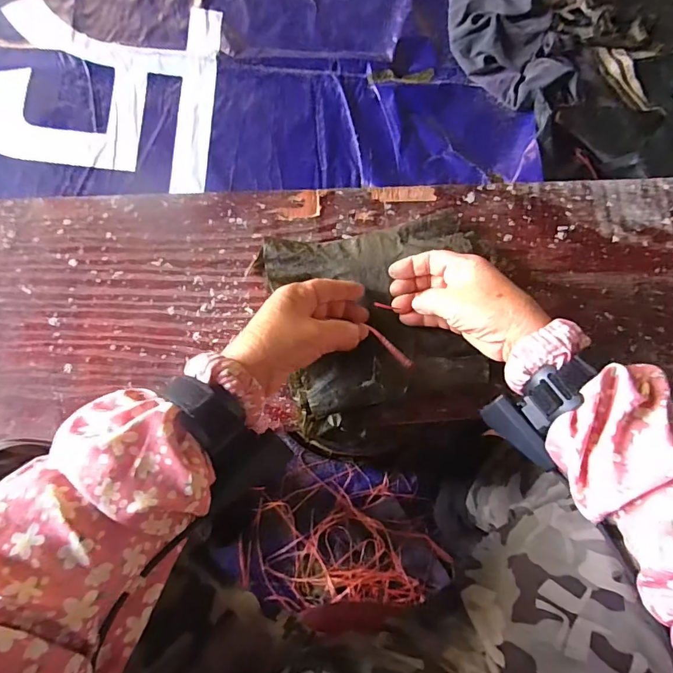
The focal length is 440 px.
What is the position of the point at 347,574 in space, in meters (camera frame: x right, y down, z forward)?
(0.019, 0.368, 0.656)

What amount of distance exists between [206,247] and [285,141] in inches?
20.03

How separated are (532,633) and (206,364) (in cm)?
31.9

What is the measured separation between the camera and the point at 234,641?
1.095 ft

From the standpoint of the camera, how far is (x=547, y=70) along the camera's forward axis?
84.7 cm

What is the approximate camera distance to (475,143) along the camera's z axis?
883mm

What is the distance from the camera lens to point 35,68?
88.4cm

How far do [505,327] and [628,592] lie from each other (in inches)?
8.18

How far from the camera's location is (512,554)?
1.278ft

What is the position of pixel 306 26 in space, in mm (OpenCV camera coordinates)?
(-57, -633, 938)

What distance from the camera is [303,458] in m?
0.74

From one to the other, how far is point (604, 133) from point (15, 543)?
109.3 cm

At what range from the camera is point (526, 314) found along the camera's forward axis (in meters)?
0.32

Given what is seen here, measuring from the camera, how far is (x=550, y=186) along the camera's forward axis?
0.48 meters

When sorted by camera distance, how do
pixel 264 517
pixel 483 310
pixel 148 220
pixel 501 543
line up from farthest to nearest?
pixel 264 517, pixel 148 220, pixel 501 543, pixel 483 310

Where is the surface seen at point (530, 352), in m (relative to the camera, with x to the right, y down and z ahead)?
(0.142, 0.012, 0.312)

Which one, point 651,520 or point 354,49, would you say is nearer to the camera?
point 651,520

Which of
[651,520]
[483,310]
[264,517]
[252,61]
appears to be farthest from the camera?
[252,61]

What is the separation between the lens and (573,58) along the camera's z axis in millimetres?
888

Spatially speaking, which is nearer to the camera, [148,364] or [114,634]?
[114,634]

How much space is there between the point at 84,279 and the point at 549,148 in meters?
0.80

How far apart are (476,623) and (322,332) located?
0.28 meters

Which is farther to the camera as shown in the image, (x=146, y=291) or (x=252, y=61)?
(x=252, y=61)
